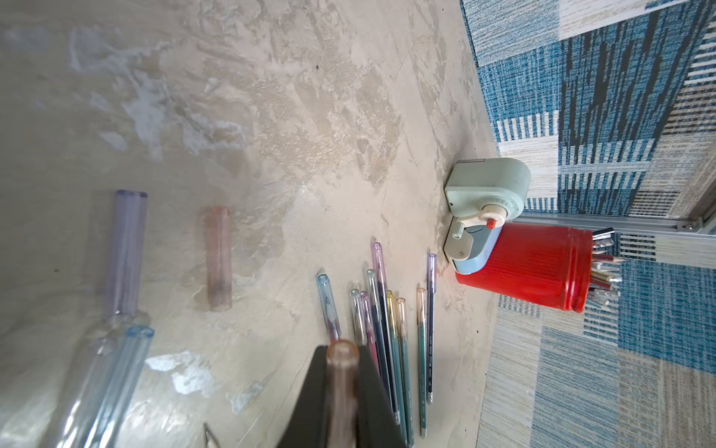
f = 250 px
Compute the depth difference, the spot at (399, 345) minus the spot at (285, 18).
128 mm.
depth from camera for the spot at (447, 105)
334 mm.
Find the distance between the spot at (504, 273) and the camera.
344 mm.
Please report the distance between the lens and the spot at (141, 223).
103 mm.
